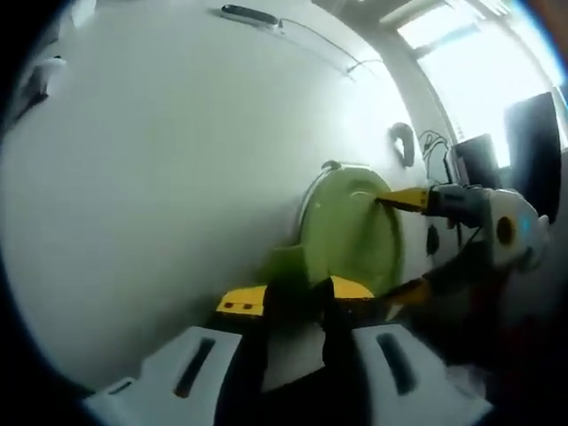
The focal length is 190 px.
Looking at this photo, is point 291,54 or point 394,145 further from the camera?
point 394,145

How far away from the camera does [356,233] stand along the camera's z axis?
17.5 cm

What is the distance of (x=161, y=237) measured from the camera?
0.129 m

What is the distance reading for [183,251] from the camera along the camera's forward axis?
0.138 m

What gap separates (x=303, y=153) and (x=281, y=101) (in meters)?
0.082

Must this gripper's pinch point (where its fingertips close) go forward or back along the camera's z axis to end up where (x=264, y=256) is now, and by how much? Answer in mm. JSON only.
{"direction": "forward", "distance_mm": 55}

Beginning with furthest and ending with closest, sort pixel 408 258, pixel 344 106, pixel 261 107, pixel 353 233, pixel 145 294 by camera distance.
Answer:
pixel 408 258
pixel 344 106
pixel 261 107
pixel 353 233
pixel 145 294

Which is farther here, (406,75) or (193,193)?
(406,75)

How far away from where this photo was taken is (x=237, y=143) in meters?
0.184

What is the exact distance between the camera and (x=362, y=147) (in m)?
0.325

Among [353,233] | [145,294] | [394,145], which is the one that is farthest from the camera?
[394,145]

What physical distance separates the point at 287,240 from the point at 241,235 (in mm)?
51

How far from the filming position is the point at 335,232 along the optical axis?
6.27 inches

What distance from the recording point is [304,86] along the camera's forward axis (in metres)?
0.268

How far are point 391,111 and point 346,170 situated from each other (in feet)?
1.727

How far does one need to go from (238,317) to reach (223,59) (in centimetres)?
28.2

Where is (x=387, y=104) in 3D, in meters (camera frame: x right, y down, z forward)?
(0.332, -0.335, 0.506)

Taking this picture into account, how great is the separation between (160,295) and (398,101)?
924 mm

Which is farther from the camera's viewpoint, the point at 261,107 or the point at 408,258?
the point at 408,258

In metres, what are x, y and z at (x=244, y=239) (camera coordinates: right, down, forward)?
(-0.042, 0.033, 0.171)

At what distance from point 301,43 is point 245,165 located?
0.342 meters

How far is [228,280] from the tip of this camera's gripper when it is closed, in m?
0.063

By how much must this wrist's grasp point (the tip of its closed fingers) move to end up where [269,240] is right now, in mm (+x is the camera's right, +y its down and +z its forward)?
(-17, -14, 61)

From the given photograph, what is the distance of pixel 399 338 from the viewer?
0.047 meters

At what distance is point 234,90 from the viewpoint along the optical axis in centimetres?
19.2

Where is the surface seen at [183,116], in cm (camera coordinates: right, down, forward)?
(-10.7, -8.8, 15.4)

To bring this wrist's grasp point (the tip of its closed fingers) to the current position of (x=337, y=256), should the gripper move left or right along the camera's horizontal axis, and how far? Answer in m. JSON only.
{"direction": "right", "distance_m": 0.046}
